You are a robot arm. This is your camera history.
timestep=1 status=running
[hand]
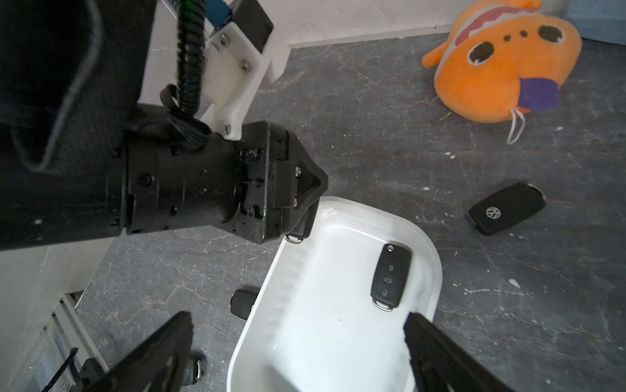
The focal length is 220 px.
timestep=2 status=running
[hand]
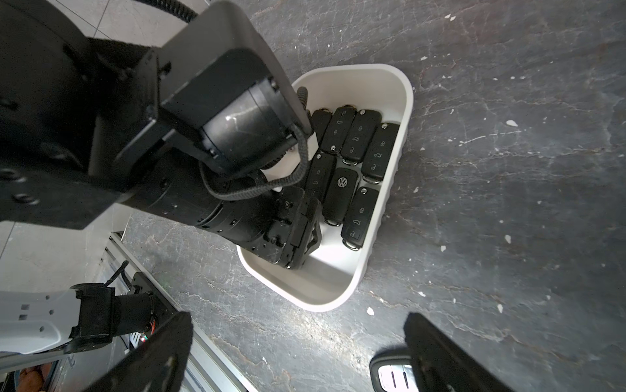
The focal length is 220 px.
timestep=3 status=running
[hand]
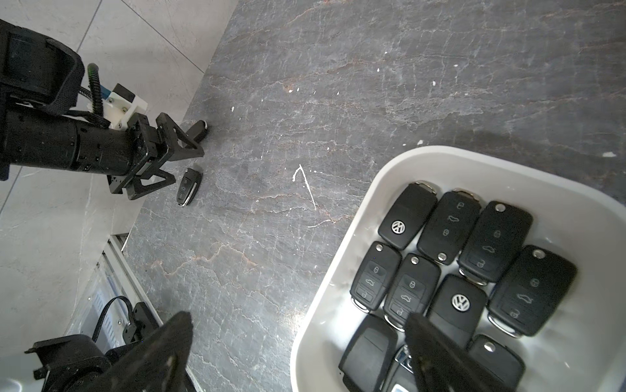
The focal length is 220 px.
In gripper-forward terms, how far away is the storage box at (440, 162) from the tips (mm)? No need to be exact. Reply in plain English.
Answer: 121 mm ahead.
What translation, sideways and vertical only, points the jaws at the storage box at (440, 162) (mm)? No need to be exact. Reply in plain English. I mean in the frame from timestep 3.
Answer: Just 120 mm right and 27 mm up.
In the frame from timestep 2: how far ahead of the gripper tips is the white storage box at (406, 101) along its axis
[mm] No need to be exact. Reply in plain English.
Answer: The white storage box at (406, 101): 158 mm.
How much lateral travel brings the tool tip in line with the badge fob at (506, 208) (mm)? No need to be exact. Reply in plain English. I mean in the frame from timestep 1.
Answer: Probably 216 mm right.
